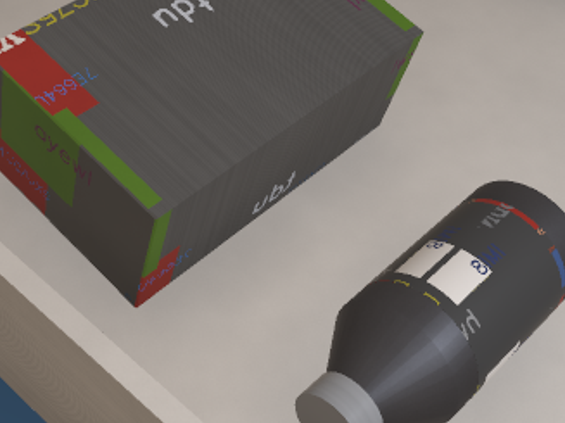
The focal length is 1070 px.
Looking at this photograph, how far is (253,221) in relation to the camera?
0.477m

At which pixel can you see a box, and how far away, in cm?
[190,95], 42.2 cm

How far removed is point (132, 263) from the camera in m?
0.418

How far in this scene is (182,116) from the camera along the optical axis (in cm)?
41.5

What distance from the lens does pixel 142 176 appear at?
39.5 cm
